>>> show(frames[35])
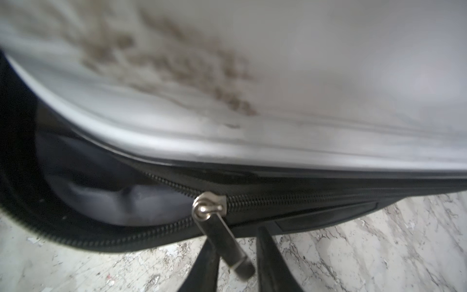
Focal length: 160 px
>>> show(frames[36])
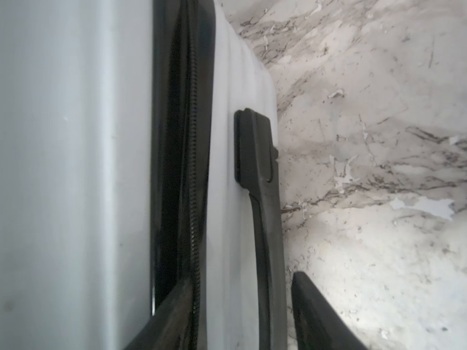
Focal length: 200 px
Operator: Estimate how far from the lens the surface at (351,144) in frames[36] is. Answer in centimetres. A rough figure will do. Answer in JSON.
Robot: {"result_cm": 16}
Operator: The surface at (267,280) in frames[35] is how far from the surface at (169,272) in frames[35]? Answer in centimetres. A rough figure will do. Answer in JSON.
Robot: {"result_cm": 14}
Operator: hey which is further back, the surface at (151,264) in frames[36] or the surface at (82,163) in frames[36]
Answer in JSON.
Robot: {"result": "surface at (151,264) in frames[36]"}
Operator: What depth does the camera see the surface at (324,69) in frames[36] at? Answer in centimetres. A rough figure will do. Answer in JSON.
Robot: {"result_cm": 17}
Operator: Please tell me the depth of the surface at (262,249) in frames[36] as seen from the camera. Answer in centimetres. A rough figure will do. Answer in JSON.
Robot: {"result_cm": 11}
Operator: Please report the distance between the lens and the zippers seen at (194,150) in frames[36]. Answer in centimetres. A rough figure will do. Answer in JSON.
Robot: {"result_cm": 9}
